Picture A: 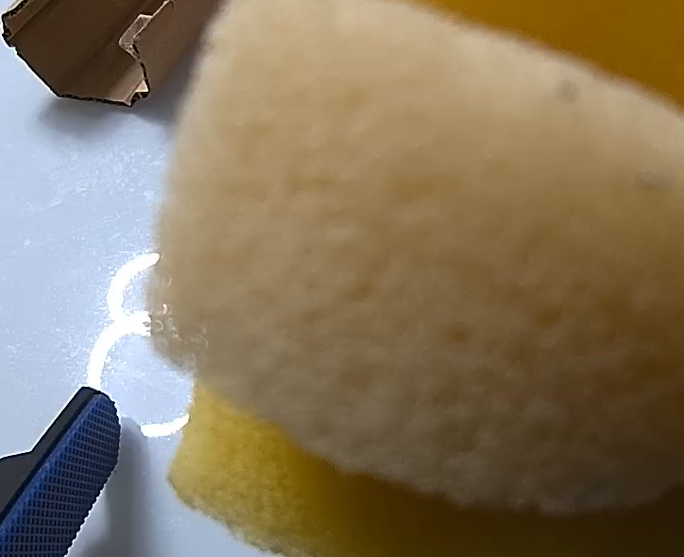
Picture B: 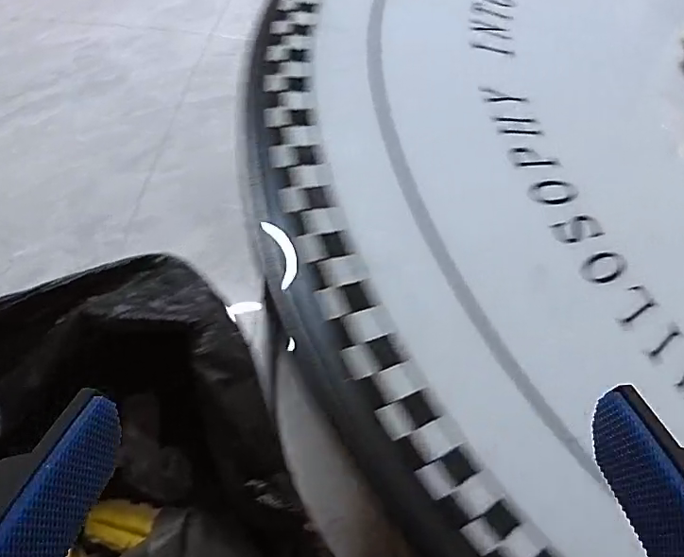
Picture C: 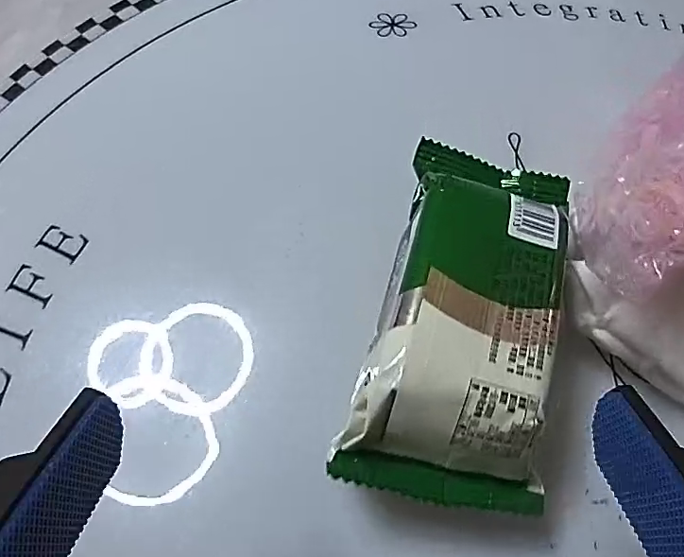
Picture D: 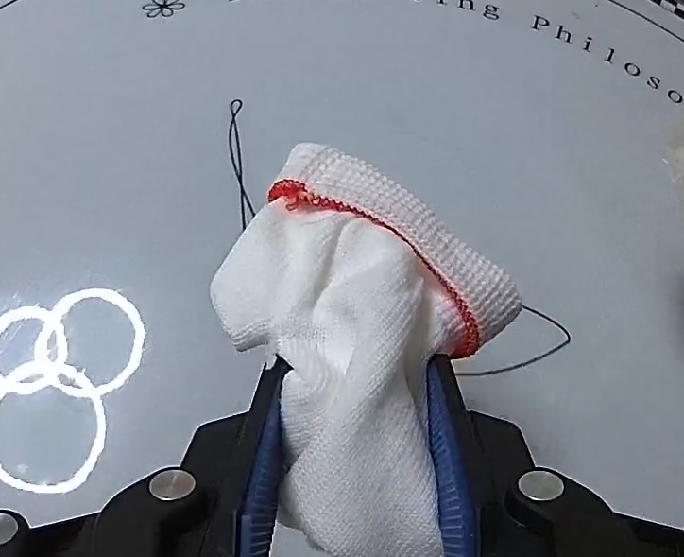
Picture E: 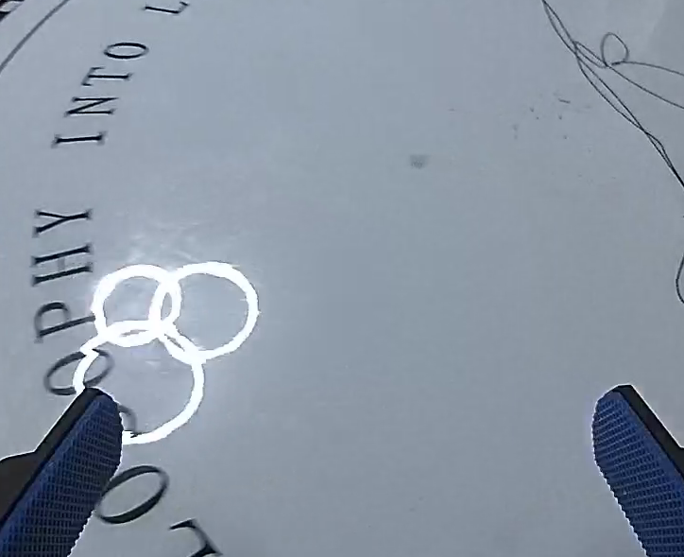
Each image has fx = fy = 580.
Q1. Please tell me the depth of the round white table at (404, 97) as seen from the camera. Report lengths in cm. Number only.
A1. 25

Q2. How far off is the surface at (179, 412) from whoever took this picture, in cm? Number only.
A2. 17

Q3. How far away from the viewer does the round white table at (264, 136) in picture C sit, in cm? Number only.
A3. 24

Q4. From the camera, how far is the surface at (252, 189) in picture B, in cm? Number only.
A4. 24

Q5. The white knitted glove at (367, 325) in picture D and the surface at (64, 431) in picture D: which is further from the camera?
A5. surface at (64, 431) in picture D

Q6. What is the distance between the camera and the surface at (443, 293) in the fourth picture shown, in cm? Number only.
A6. 12

